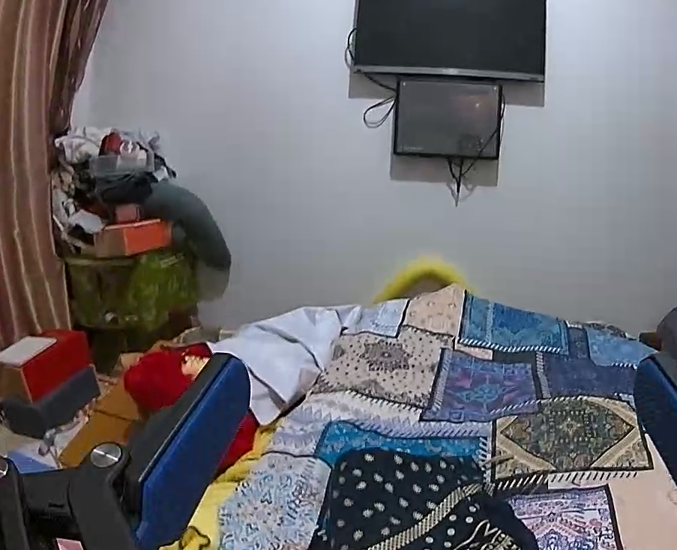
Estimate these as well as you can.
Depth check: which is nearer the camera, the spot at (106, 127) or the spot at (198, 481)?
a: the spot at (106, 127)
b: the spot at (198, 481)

b

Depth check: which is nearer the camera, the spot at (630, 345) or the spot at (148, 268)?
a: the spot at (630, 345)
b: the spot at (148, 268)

a

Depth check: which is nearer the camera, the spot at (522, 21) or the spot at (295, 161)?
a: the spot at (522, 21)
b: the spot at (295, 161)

a

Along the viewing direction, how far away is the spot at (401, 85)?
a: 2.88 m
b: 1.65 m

b

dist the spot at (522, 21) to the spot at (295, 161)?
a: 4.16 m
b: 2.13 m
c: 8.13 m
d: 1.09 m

d

